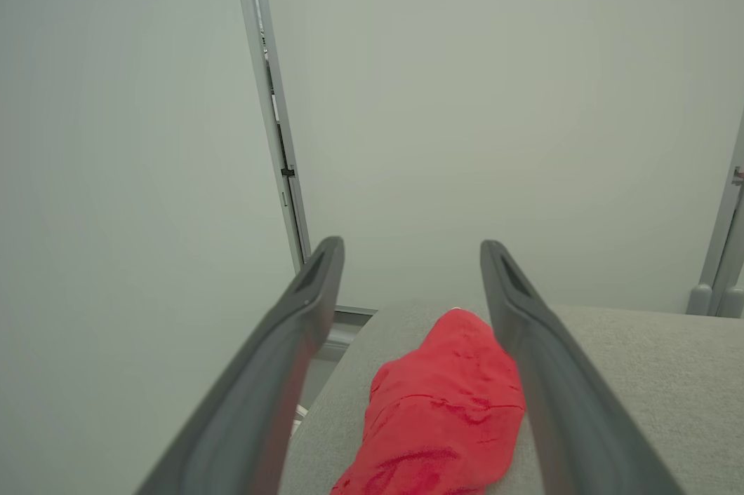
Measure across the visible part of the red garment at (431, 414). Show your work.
True size ~ 13.1 cm
Edge pixels: (370, 392), (514, 445)
Size in pixels = sqrt((514 - 370)**2 + (445 - 392)**2) = 153 px
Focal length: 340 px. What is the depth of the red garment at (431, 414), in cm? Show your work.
Depth = focal length * true size / size in pixels = 340 * 13.1 / 153 = 29.1 cm
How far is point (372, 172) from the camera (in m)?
0.843
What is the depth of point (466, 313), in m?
0.431
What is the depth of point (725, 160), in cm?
64.6
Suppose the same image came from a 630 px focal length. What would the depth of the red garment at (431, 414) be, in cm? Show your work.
Depth = focal length * true size / size in pixels = 630 * 13.1 / 153 = 53.9 cm
